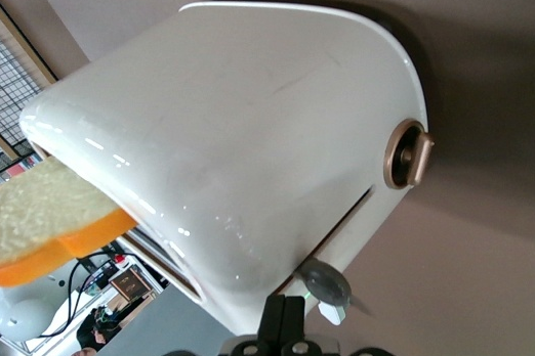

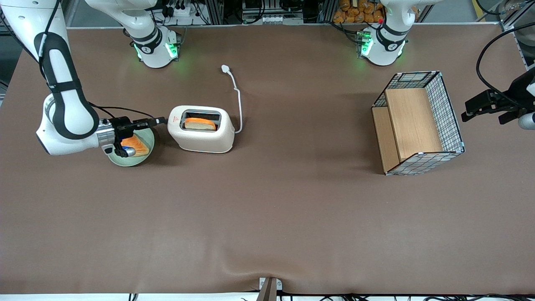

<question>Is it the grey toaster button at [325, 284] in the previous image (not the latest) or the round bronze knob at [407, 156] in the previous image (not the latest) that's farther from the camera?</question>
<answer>the round bronze knob</answer>
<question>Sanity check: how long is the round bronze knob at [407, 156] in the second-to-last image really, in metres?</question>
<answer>0.04 meters</answer>
